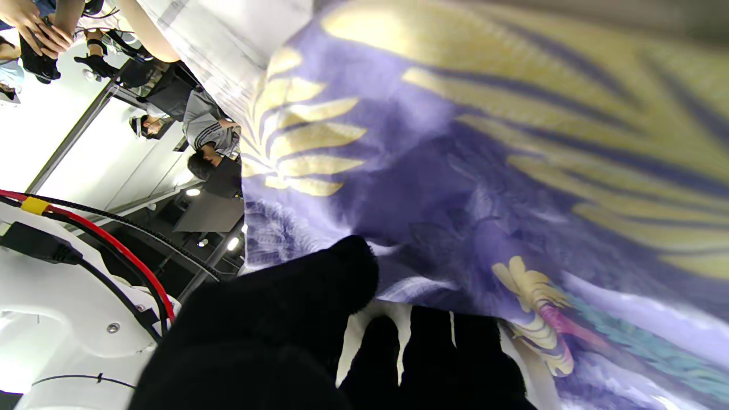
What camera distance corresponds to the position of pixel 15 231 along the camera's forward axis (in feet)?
0.642

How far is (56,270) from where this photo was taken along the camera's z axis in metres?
0.196

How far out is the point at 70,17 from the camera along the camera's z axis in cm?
92.4

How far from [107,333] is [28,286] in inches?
2.09

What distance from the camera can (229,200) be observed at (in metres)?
1.128

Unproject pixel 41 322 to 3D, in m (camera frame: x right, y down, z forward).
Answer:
(-0.189, 0.063, 0.183)

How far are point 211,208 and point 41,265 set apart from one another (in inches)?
36.29

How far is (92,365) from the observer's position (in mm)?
181

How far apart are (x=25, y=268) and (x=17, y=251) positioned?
0.014 metres

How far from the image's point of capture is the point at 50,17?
91.0 cm

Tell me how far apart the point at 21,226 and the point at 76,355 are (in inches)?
3.69

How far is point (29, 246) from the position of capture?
19.5 centimetres

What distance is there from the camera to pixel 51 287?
18.9cm

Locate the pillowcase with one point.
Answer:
(455,171)

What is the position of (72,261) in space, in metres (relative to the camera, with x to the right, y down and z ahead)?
(-0.189, 0.029, 0.203)
